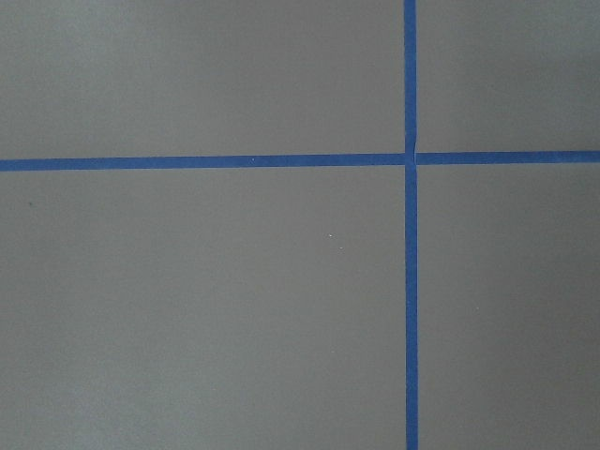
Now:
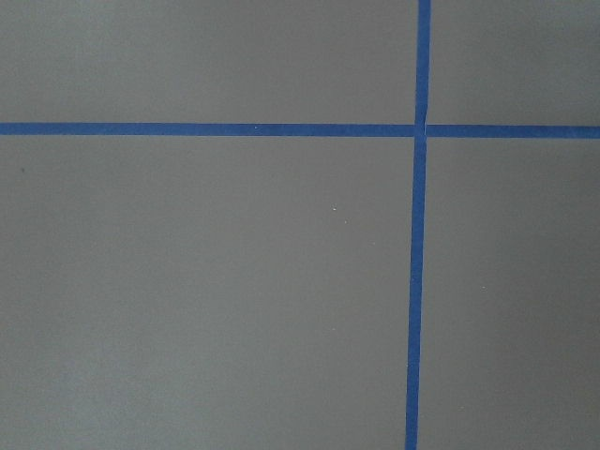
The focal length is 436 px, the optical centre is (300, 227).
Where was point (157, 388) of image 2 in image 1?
[160, 415]
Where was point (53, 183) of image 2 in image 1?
[59, 216]
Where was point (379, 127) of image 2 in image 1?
[371, 157]
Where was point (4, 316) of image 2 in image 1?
[10, 347]
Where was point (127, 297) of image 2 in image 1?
[130, 326]
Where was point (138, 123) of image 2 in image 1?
[140, 157]
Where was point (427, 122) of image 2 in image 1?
[417, 151]
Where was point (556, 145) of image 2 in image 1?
[541, 170]
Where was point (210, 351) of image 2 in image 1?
[212, 377]
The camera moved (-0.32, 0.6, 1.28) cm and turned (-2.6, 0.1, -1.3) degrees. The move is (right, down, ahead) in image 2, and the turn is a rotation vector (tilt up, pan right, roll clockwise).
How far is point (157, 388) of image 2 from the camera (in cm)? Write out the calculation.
In image 1: (160, 415)
Lens distortion: small
Corrected for the turn = (160, 415) rotated by (2.6, -0.1, 1.3) degrees = (158, 389)
Parallax in x = 158 − 157 = 1 px, too small to triangulate
Depth by eye ≈ 37.5 cm
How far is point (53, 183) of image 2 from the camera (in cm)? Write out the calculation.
In image 1: (59, 216)
Lens distortion: small
Corrected for the turn = (59, 216) rotated by (2.6, -0.1, 1.3) degrees = (58, 191)
Parallax in y = 191 − 183 = 8 px, too small to triangulate
Depth by eye ≈ 36.5 cm
